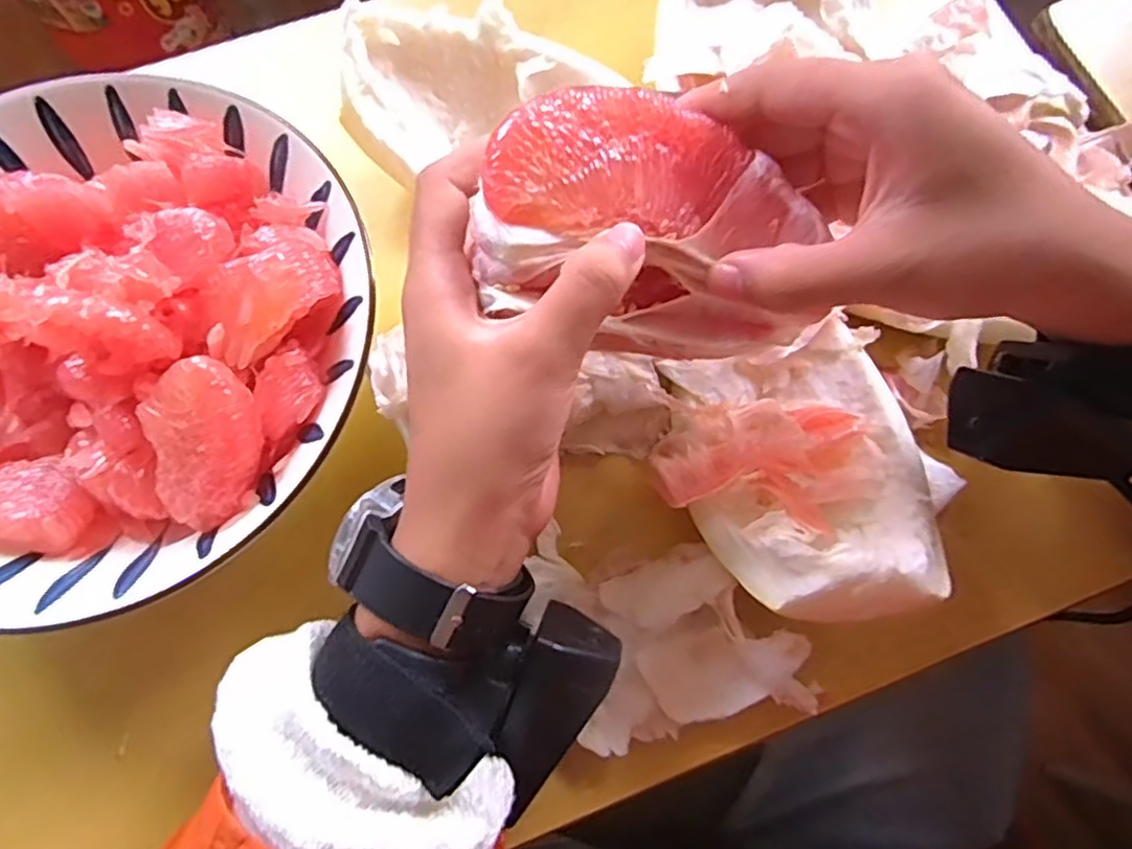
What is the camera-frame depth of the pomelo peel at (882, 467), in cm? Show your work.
Edge pixels: (827, 316), (906, 611)
Real span across the view ≈ 11.0 cm
Span in pixels = √((906 − 827)² + (611 − 316)²) = 305 px
Focal length ≈ 680 px
Distance from the camera = focal length × real span ÷ span in pixels = 680 × 11.0 ÷ 305 = 24.5 cm
